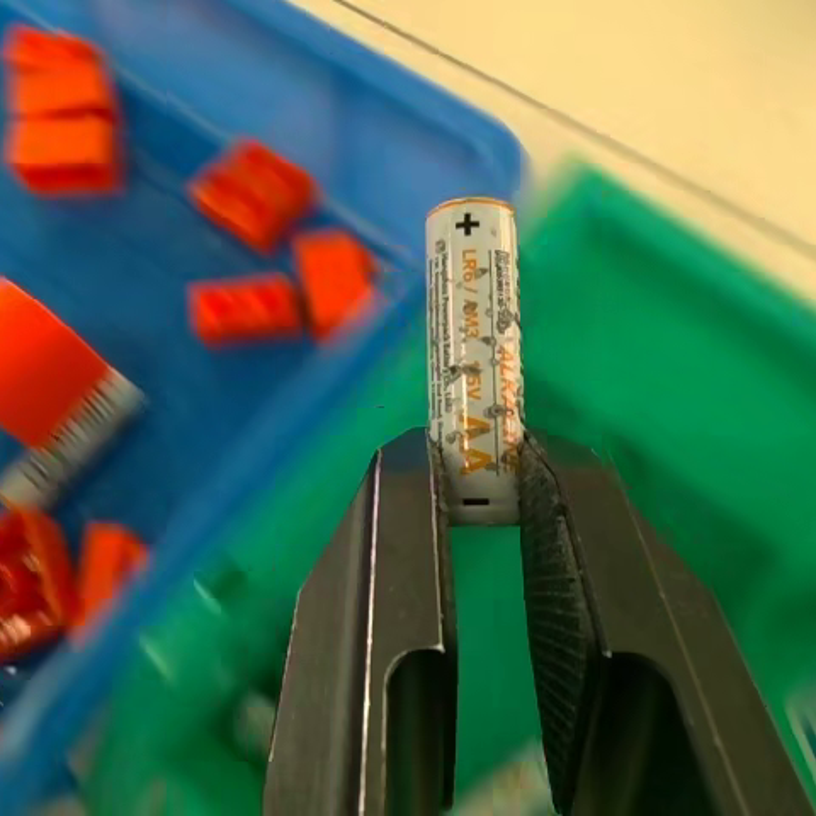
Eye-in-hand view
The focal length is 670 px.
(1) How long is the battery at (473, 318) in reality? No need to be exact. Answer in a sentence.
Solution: Judging from the image, the battery at (473, 318) is about 5 centimetres long.
